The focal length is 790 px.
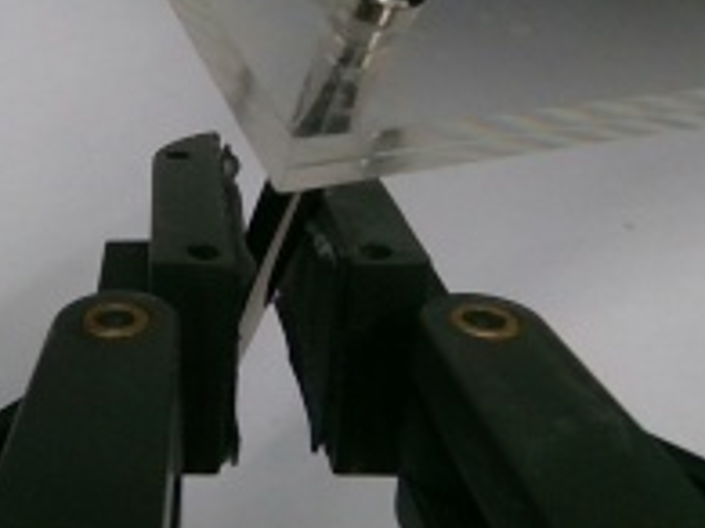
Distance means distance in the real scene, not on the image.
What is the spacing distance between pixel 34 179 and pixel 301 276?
91 millimetres

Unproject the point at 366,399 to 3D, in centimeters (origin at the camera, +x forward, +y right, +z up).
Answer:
(8.3, 0.1, -1.4)

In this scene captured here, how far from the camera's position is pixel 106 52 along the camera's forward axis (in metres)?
0.175

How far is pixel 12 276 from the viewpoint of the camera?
0.145 metres

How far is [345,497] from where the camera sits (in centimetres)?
14.1

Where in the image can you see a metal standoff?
(366, 16)

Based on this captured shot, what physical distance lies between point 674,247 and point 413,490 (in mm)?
125

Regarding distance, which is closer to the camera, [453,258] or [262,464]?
[262,464]

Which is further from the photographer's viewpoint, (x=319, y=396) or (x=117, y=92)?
(x=117, y=92)

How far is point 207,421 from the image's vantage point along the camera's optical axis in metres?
0.080

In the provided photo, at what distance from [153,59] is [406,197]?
67mm

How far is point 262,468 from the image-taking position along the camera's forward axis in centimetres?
14.0

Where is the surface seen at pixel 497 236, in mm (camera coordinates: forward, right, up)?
(176, 30, 6)

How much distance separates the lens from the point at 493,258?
17.3 centimetres

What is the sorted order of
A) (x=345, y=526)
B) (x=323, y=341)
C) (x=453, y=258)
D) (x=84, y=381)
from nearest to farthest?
1. (x=84, y=381)
2. (x=323, y=341)
3. (x=345, y=526)
4. (x=453, y=258)

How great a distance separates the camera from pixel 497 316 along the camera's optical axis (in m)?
0.080

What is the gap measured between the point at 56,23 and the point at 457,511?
0.499 feet

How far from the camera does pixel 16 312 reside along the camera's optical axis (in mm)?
142
